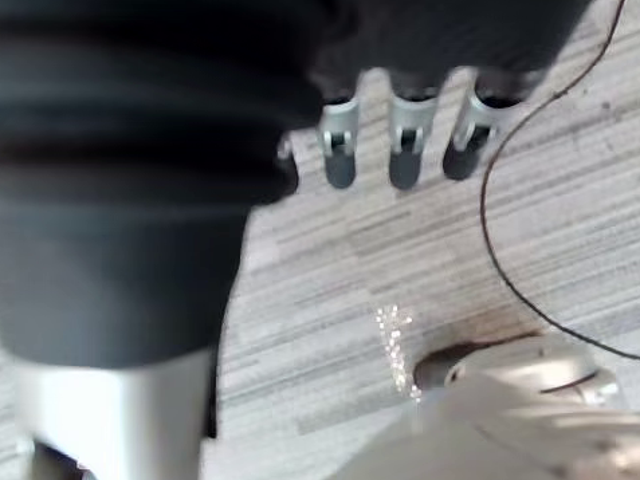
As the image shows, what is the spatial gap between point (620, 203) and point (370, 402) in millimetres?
403

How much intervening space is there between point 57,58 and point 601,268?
0.57 m

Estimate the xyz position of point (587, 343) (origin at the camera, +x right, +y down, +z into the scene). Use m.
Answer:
(0.324, 0.126, 0.459)

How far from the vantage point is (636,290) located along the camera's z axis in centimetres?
45.6

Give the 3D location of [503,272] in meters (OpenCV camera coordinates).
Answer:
(0.234, 0.042, 0.496)

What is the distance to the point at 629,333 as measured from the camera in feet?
1.47

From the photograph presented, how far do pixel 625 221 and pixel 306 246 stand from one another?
0.41 meters

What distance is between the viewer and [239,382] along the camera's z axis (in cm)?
54.4

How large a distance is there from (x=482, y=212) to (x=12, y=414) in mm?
754

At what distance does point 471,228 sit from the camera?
20.46 inches

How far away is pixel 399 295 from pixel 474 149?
39.9cm

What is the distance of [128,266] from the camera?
4.5 cm

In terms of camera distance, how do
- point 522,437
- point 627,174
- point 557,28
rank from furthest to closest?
point 627,174
point 522,437
point 557,28

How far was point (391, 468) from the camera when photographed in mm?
137

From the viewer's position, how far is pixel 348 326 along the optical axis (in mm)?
524

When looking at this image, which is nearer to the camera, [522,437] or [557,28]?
[557,28]

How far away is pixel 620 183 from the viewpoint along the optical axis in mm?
493

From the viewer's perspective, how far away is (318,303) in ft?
1.78

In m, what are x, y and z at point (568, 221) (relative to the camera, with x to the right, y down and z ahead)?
(0.315, -0.023, 0.494)

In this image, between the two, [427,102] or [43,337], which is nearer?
[43,337]

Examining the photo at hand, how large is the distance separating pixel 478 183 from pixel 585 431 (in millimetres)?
440

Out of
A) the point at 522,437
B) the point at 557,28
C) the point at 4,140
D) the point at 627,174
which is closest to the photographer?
the point at 4,140

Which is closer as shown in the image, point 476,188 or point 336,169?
point 336,169
